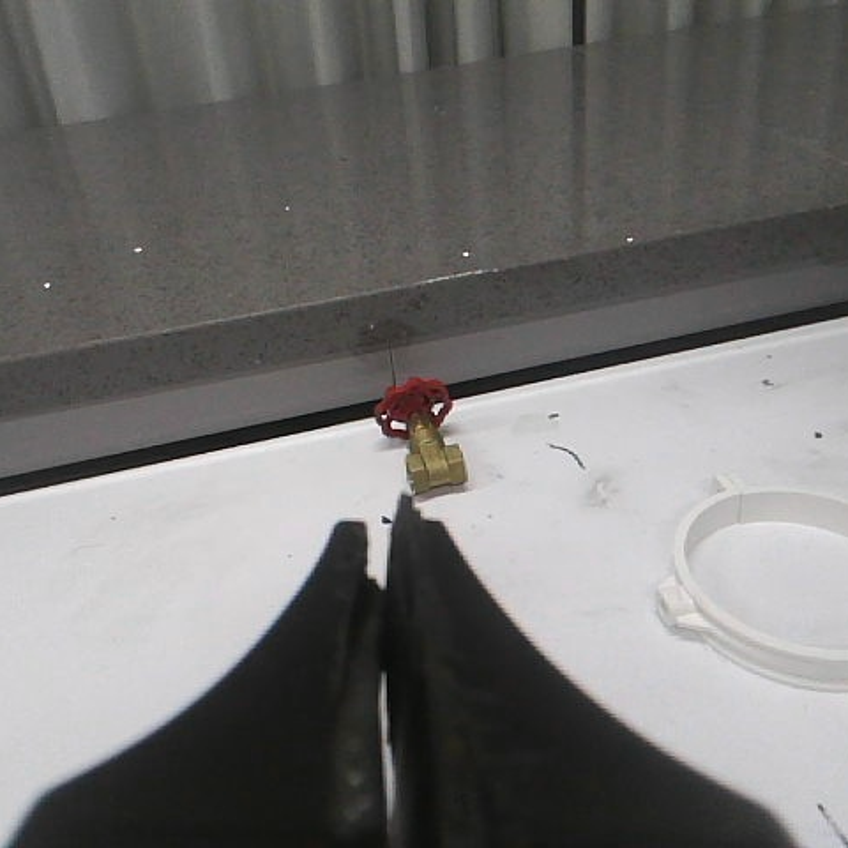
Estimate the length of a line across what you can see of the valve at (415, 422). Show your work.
Physical span ≈ 7.2 cm
Edge pixels: (406, 379), (431, 488)
Span in the image = √((431 - 406)² + (488 - 379)²) = 112 px
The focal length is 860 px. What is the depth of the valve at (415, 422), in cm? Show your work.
Depth = focal length · physical span / span in the image = 860 · 7.2 / 112 = 55.3 cm
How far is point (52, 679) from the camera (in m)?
0.439
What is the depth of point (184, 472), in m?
0.579
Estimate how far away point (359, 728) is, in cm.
7.8
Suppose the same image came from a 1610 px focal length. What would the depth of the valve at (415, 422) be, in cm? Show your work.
Depth = focal length · physical span / span in the image = 1610 · 7.2 / 112 = 103.5 cm
